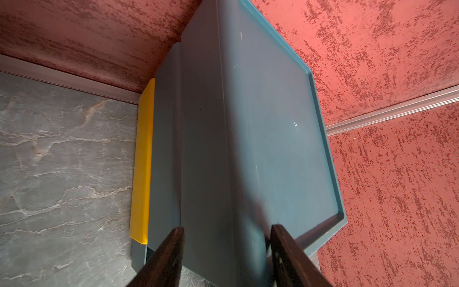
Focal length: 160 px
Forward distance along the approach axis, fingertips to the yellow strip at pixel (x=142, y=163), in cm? It's 11.4 cm.
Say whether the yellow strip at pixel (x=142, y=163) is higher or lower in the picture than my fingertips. The yellow strip at pixel (x=142, y=163) is higher in the picture.
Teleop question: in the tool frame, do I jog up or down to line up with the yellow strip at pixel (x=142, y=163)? Go down.
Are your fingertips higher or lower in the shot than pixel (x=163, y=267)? The fingertips are higher in the shot.
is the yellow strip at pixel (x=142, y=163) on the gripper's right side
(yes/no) no
